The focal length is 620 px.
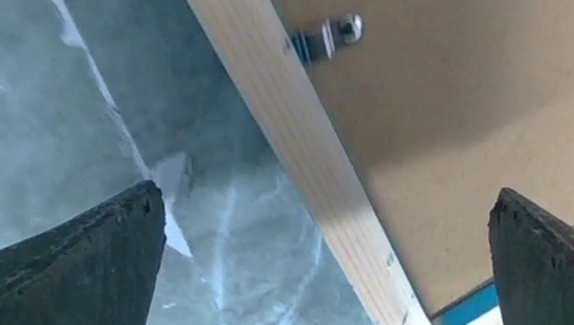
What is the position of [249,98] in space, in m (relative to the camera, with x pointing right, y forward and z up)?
(-0.009, 0.153, 0.016)

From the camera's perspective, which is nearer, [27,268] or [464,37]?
[27,268]

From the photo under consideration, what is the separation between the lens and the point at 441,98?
16.6cm

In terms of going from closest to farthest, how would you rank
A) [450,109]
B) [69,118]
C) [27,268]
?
[27,268] → [69,118] → [450,109]

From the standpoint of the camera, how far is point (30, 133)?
14.5 cm

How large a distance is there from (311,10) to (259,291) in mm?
85

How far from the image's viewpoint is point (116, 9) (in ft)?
0.443

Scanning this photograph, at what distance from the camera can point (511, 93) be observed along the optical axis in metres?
0.172

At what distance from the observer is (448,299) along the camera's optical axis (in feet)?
0.687

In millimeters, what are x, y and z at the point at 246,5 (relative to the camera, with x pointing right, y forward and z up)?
(-9, 140, 36)

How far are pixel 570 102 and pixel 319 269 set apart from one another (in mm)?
91

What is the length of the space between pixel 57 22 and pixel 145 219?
0.046 meters

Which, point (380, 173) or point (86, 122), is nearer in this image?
point (86, 122)

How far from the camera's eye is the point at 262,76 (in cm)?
15.1

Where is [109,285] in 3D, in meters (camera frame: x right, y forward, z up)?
(-0.032, 0.120, -0.023)

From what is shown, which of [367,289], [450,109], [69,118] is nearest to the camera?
[69,118]

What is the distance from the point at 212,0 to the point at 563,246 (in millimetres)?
89

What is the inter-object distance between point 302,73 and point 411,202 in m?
0.056

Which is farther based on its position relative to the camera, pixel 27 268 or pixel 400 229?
pixel 400 229

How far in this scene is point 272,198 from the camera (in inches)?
6.70

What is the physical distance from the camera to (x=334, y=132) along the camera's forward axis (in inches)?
6.42

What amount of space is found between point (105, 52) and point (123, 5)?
0.012 meters

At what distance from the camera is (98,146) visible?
5.91 inches
